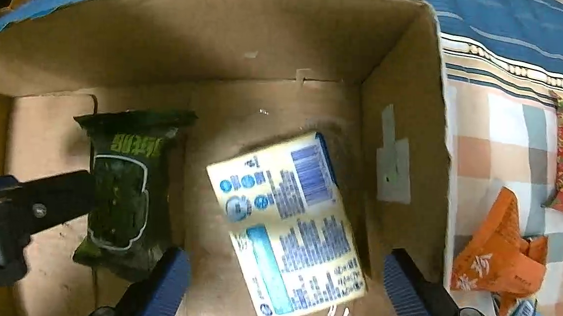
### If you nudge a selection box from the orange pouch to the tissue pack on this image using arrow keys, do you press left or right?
Left

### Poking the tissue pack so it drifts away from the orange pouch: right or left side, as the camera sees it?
Right

